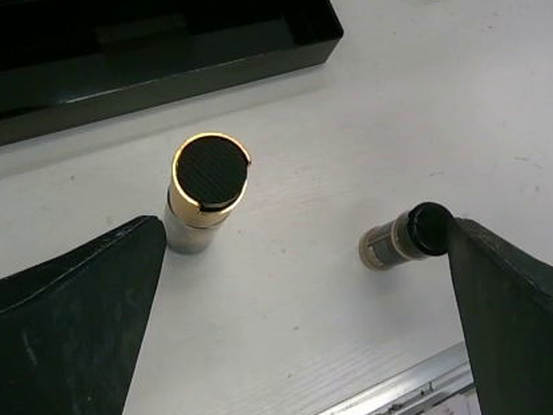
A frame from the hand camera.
Please estimate the fingertips' distance from the yellow-banded jar near (202, 193). Measure in centimeters. Use a full sentence. -> The yellow-banded jar near (202, 193) sits 13.6 cm from the gripper's fingertips.
Measured only along the gripper's pointing direction, how far away from the fingertips is the slim dark jar near (402, 238)? Measure in centimeters. Use a full sentence. -> The gripper's remaining advance to be level with the slim dark jar near (402, 238) is 12.8 cm.
State the lateral offset of the slim dark jar near (402, 238) with respect to the gripper tips. Measure in centimeters. Use a full sentence. -> The lateral shift required before the jaws line up with the slim dark jar near (402, 238) is 6.4 cm to the right.
